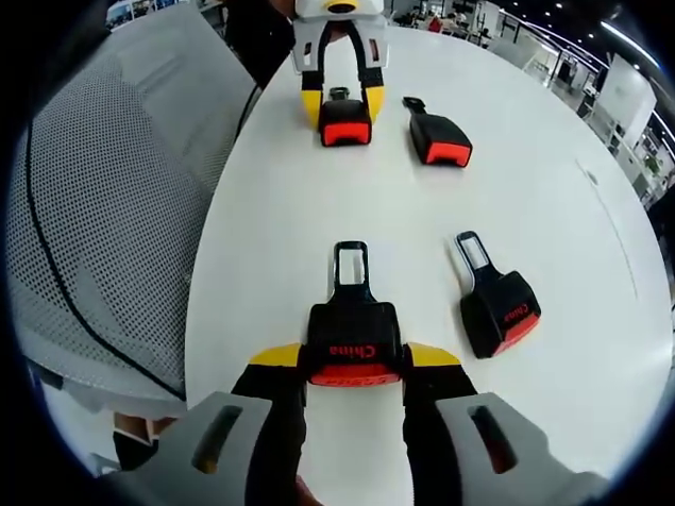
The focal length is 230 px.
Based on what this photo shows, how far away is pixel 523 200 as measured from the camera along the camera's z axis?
0.184 meters

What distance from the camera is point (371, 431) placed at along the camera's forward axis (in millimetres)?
104

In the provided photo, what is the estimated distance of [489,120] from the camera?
0.863ft

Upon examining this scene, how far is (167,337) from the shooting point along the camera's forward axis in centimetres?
12.8

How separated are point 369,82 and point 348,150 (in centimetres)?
8.2

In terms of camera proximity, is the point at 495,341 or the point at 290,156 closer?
the point at 495,341

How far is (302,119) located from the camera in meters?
0.246

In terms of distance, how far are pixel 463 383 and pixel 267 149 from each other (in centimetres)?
25.6

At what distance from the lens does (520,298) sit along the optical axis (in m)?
0.106

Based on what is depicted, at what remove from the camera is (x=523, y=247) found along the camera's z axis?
0.515ft

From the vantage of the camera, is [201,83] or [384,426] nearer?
[384,426]

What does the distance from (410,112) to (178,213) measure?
29.8 cm

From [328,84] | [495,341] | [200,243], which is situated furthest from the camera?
[328,84]

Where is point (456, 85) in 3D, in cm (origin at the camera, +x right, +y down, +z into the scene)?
(24.1, -34.6, 32.0)

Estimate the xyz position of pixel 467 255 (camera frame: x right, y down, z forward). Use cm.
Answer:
(9.4, 0.2, 14.5)

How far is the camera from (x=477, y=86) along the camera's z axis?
1.081ft

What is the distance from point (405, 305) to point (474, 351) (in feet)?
0.195

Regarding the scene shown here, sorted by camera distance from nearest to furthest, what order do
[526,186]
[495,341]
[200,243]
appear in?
1. [495,341]
2. [200,243]
3. [526,186]

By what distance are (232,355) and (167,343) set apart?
0.060m

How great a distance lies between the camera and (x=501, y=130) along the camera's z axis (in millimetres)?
254

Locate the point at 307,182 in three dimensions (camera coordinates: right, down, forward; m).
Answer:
(-0.027, -0.062, 0.192)

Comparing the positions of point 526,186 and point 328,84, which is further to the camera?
point 328,84

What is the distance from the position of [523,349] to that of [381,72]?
288 millimetres
